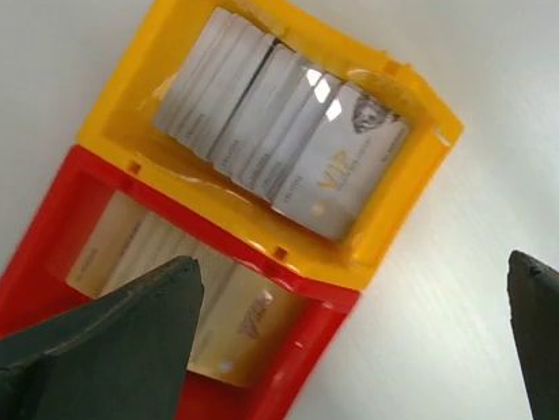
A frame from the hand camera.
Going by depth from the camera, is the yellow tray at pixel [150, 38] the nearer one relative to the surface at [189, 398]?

Yes

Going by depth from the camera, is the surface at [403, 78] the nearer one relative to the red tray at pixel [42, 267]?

Yes

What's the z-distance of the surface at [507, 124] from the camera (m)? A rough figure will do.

Roughly 0.33 m from the viewpoint.

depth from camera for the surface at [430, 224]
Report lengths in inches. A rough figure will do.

Roughly 14 in.

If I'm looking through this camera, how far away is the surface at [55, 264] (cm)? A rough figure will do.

That's 34 cm.

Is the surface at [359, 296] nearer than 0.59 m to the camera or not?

Yes

